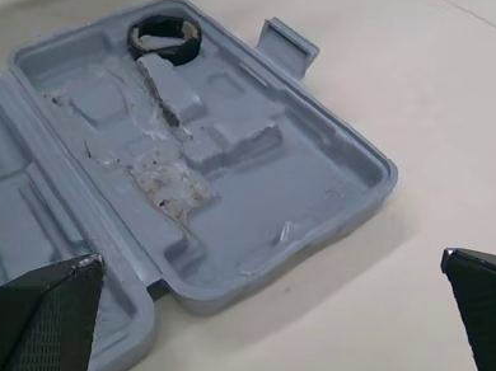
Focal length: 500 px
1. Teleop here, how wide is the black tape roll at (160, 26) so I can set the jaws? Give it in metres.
About 0.045 m
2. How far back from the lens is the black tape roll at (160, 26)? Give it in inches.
About 12.3 in
